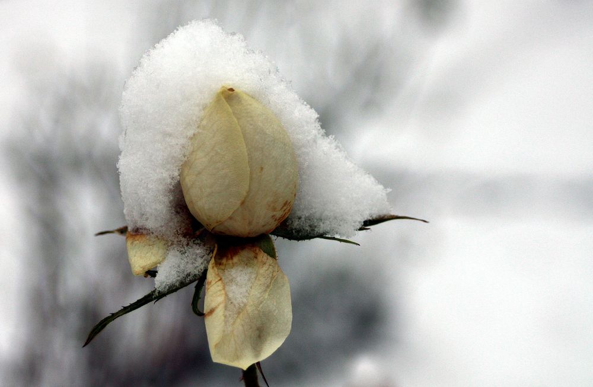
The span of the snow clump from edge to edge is 6 centimetres.
